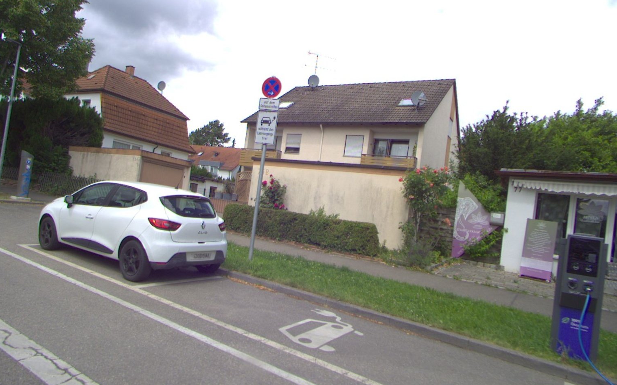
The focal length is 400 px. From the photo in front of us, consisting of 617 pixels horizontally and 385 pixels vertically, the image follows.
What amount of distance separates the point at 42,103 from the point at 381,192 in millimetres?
17515

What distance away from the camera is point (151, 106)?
3068cm

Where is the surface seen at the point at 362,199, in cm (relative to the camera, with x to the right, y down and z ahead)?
(163, 21, 1237)

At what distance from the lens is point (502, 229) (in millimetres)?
11407

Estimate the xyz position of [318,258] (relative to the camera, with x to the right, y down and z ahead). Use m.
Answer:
(0.25, 1.58, 9.95)

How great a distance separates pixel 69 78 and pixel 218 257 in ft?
59.5

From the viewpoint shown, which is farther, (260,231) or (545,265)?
(260,231)

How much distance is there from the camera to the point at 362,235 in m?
10.6

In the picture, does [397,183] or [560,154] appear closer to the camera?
[397,183]

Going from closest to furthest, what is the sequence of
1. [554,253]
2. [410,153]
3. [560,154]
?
[554,253] → [560,154] → [410,153]

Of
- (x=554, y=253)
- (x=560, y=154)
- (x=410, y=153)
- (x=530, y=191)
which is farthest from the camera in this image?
(x=410, y=153)

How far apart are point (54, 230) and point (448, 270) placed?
8.74 meters

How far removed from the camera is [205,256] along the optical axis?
642cm

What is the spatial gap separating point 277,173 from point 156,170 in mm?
7707

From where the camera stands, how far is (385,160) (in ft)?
74.4

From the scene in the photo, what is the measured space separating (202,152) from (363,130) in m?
53.7

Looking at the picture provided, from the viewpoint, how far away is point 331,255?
10670 millimetres

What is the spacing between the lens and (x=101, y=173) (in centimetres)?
1882

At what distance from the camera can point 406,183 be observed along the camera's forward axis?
37.8ft

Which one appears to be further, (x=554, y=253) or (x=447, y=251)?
(x=447, y=251)

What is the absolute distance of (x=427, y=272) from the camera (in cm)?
962

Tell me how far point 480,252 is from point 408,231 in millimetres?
2329

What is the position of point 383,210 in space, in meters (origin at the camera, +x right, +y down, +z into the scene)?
(2.22, 0.52, 12.03)
